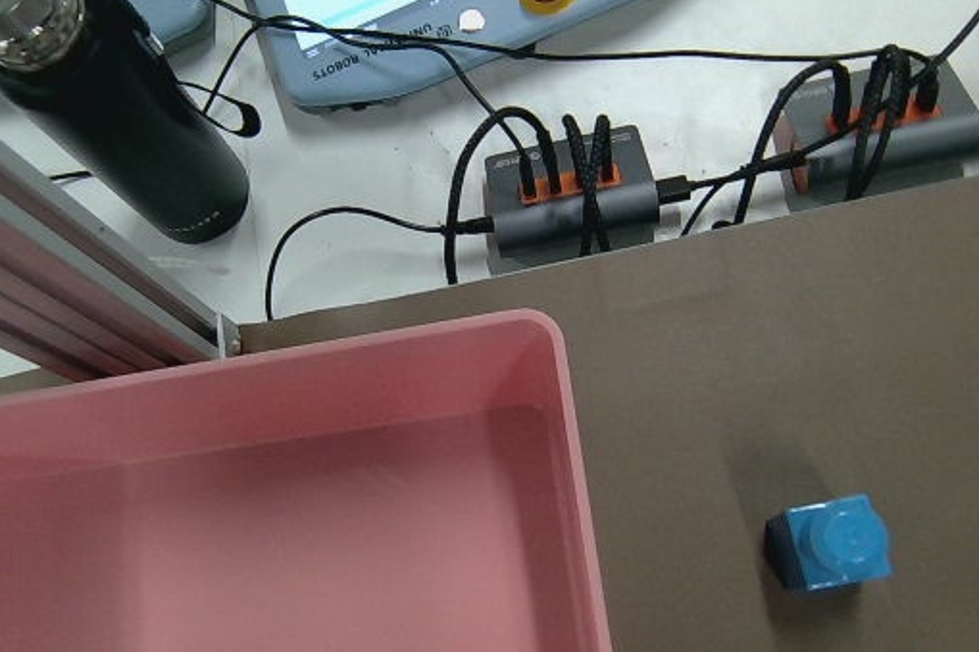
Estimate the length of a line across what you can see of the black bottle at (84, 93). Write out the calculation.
Physical span ~ 7.3 cm
Opposite edges: (50, 133), (147, 24)
Span in pixels = sqrt((147 - 50)**2 + (133 - 24)**2) = 146 px
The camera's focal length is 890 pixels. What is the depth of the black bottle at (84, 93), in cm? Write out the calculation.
Distance from the camera = focal length * physical span / span in pixels = 890 * 7.3 / 146 = 44.5 cm
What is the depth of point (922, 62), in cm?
46.7
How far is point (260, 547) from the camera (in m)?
0.41
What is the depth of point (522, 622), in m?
0.39
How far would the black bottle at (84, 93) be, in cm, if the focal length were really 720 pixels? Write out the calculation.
Distance from the camera = focal length * physical span / span in pixels = 720 * 7.3 / 146 = 36.0 cm
